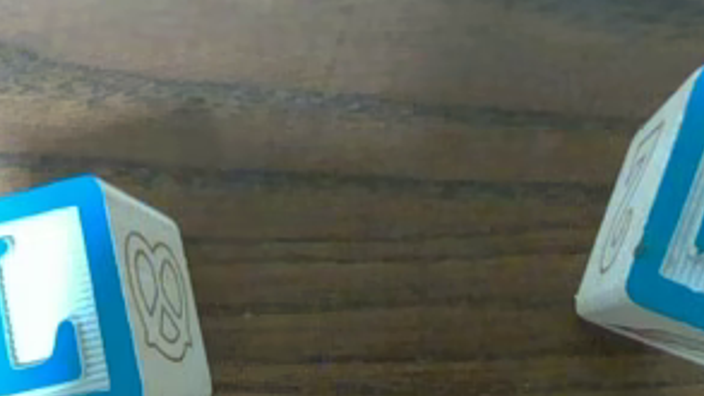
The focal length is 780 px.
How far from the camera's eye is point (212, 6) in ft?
0.430

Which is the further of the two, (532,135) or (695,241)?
(532,135)

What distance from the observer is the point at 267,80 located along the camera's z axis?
0.127m

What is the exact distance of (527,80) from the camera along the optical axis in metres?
0.124

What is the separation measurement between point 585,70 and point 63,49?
8.5 cm

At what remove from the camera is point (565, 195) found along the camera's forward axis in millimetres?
119

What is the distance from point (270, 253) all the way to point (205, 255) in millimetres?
10

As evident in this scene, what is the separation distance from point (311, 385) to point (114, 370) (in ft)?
0.118

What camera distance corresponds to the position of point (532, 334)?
115 mm

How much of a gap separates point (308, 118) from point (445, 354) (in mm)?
43

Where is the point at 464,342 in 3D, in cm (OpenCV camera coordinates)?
(1.7, 2.2, 11.6)

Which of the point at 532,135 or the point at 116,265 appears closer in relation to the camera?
the point at 116,265

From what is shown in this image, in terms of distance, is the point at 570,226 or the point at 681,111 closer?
the point at 681,111

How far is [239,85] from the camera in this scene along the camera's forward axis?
128 millimetres

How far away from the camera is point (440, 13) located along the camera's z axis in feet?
0.417

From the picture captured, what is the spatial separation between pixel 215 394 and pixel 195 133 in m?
0.042

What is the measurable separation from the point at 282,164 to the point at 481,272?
0.035 m

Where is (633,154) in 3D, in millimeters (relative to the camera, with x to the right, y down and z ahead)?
(40, -6, 114)

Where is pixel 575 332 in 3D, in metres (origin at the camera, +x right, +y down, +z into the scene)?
(0.033, 0.020, 0.115)

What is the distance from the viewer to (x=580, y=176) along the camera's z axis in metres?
0.120

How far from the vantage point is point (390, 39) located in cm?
12.7
